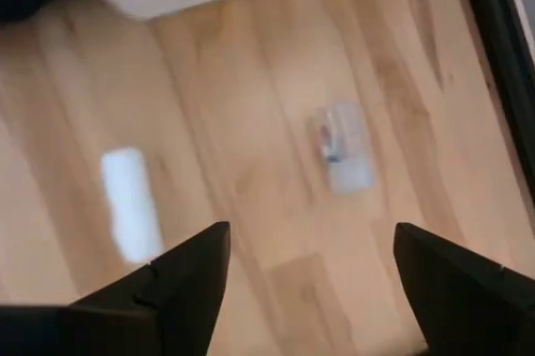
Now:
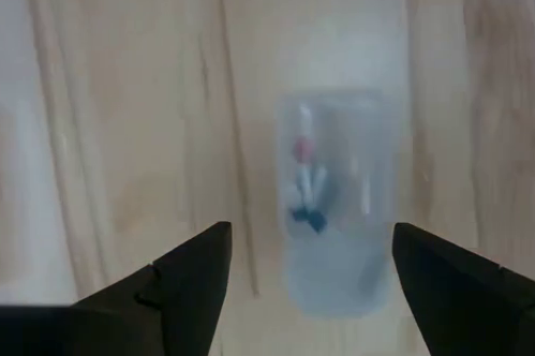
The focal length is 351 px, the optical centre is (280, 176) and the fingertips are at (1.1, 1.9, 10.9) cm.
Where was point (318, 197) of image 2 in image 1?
[336, 150]
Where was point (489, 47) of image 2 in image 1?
[385, 76]
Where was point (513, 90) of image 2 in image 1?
[399, 92]
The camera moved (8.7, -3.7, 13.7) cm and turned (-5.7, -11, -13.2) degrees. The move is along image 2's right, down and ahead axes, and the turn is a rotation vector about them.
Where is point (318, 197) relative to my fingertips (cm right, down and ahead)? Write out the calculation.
Match in image 1: (336, 150)
Lens distortion: small
Without the rotation = (336, 150) rotated by (5.7, 11, 13.2) degrees = (418, 135)
Disparity in x = 418 − 318 = 100 px
Pixels from centre = 418 − 280 = 138 px
Depth = (focal length × move right − pixels from centre × move ahead) / disparity = (351 × 8.7 − 138 × 13.7) / 100 = (3053.7 − 1890.6) / 100 = 1163.1 / 100 = 11.6 cm
Right of the camera = (x − centre x) × depth / focal length = (318 − 280) × 11.6 / 351 = 1.3 cm
Down from the camera = (y − centre y) × depth / focal length = (197 − 176) × 11.6 / 351 = 0.7 cm
From the fingertips = (right, down, depth) − fingertips = (1.3, 0.7, 11.6) − (1.1, 1.9, 10.9) = (0.2, -1.2, 0.7) cm
Between the fingers? maybe
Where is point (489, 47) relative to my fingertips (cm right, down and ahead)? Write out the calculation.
Match in image 1: (385, 76)
Lens distortion: small
Without the rotation = (385, 76) rotated by (5.7, 11, 13.2) degrees = (496, 65)
Disparity in y = 65 − 47 = 18 px
Pixels from centre = 65 − 176 = -111 px
Depth = (focal length × move down − pixels from centre × move ahead) / disparity = (351 × (-3.7) − (-111) × 13.7) / 18 = (-1298.7 − (-1520.7)) / 18 = 222 / 18 = 12.3 cm
Right of the camera = (x − centre x) × depth / focal length = (489 − 280) × 12.3 / 351 = 7.3 cm
Down from the camera = (y − centre y) × depth / focal length = (47 − 176) × 12.3 / 351 = -4.5 cm
From the fingertips = (right, down, depth) − fingertips = (7.3, -4.5, 12.3) − (1.1, 1.9, 10.9) = (6.2, -6.4, 1.4) cm
Between the fingers? no
